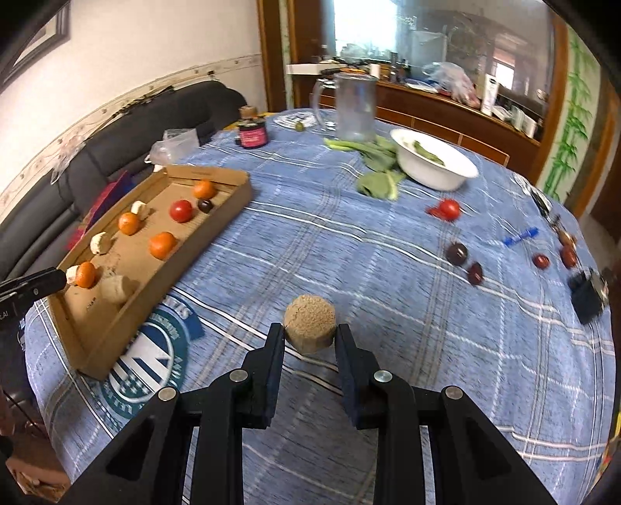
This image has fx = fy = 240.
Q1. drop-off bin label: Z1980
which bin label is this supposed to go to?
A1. bin Z1980

Q2. Report the depth value at the beige chunk near (117,289). (in cm)
A2. 18.6

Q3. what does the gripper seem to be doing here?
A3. picking up a round tan piece

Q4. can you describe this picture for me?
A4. a black two-fingered gripper reaches over a table with a blue plaid cloth, where there's a tray of small round items, a bowl, a clear jug and some scattered produce.

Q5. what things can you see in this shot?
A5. there's a cardboard tray with orange, red and pale round items, a white bowl, a clear jug, a small jar, green leaves, dark round fruits, a blue pen and a black gripper.

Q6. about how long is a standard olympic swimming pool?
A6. an olympic pool is 50 meters long.

